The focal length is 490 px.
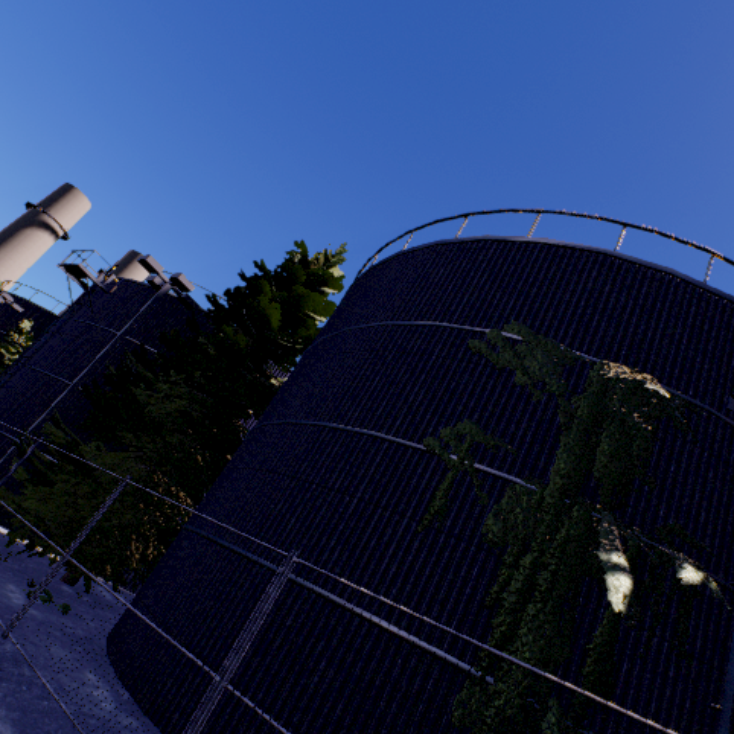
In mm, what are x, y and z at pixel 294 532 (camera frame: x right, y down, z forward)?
(-1352, 3160, 9198)

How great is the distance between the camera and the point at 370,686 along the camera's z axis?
700cm

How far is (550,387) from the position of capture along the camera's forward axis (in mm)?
9251

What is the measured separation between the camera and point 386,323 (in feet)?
40.2

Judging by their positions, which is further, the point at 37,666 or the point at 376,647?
the point at 37,666

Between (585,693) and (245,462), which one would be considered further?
(245,462)

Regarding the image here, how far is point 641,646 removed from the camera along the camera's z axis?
6925 mm

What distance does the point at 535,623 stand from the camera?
698 cm

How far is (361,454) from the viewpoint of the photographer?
9689 mm

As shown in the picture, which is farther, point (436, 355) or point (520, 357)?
point (436, 355)

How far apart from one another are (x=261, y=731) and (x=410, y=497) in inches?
167

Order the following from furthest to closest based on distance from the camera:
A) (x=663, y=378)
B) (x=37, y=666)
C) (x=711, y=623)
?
(x=663, y=378)
(x=37, y=666)
(x=711, y=623)

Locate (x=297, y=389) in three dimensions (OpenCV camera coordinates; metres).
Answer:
(-1.79, 0.62, 13.12)

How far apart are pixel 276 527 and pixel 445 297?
6468mm

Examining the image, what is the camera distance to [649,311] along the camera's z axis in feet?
33.1

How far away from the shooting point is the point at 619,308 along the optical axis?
33.5 feet

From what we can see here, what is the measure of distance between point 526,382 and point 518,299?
2.31 m

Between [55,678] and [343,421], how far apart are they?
6470mm

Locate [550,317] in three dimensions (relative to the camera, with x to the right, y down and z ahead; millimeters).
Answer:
(3987, -1055, 10346)

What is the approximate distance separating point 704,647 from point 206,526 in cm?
998

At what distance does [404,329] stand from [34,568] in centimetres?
1344

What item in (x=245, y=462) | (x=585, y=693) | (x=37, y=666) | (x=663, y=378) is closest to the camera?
(x=585, y=693)

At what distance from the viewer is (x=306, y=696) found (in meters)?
7.15
